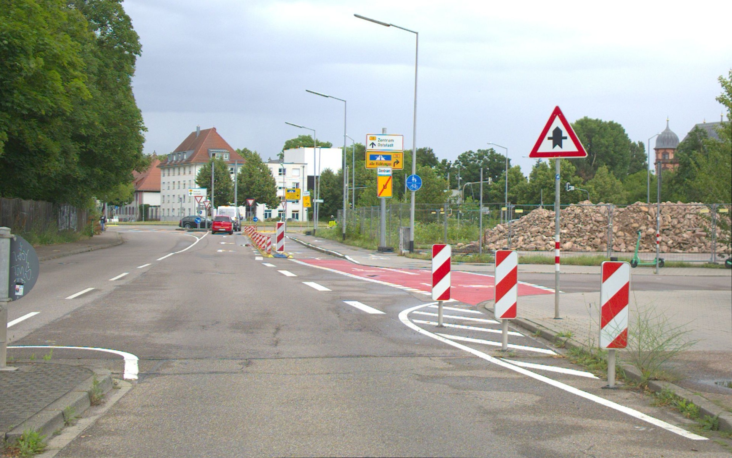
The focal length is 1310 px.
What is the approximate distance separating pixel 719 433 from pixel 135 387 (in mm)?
5020

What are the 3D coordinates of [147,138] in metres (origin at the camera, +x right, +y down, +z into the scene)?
(-10.22, -4.05, 61.85)

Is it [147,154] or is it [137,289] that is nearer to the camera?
[137,289]

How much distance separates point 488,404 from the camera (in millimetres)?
10430

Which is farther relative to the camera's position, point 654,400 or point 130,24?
point 130,24

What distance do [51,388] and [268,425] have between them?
2.10 m

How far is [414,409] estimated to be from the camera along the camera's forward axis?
10.2m

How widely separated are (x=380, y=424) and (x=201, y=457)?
1731 mm

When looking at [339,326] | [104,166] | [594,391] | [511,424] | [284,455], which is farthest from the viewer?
[104,166]

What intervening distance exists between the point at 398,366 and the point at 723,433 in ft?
14.4

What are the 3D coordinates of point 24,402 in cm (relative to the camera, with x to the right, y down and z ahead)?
(-248, 129, 954)

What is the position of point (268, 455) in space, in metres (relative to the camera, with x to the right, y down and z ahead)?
(-0.60, 1.45, 8.25)

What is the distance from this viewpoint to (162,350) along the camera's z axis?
570 inches

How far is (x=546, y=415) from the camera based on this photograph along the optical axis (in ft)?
32.7

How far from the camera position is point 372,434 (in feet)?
29.5

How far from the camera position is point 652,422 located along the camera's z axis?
31.9 feet

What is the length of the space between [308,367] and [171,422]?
375cm

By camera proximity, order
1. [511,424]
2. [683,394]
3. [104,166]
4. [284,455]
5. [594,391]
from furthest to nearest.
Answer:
1. [104,166]
2. [594,391]
3. [683,394]
4. [511,424]
5. [284,455]

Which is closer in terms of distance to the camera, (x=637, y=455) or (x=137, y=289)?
(x=637, y=455)

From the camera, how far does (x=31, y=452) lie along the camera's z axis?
316 inches

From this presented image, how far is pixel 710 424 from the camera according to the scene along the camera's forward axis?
9589 mm

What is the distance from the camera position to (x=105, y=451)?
8.31 metres

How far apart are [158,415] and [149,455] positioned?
1.64m
